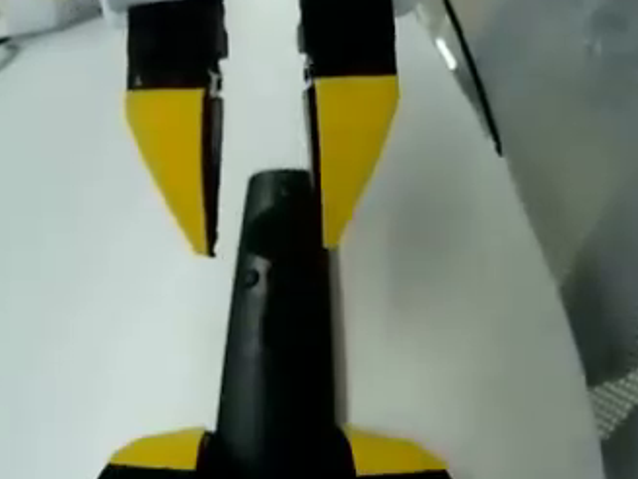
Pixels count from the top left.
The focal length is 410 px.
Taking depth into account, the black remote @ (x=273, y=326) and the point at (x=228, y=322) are 0.8 inches apart.
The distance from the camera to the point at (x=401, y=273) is 6.8 inches.
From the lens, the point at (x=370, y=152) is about 4.4 inches away.
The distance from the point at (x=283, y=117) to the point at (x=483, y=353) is 7.4 inches.
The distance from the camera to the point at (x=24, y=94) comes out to 13.3 inches.
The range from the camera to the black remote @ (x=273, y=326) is 5.7 inches.
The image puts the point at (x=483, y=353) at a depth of 5.7 inches.
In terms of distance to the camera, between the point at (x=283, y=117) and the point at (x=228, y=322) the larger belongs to the point at (x=283, y=117).
